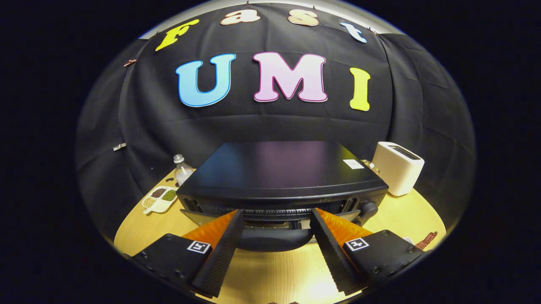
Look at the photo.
(1) How far does the camera sit from the surface at column 247, row 174, in inches? Leave out the unit.
Solution: 8.5
(2) How far is the toaster oven at column 281, row 175 to the white divided dish at column 159, row 199, in inches? Leave out the unit.
Solution: 18.2
(3) Which sits closer to the camera, the white divided dish at column 159, row 199 or the toaster oven at column 281, row 175, in this frame?
Solution: toaster oven
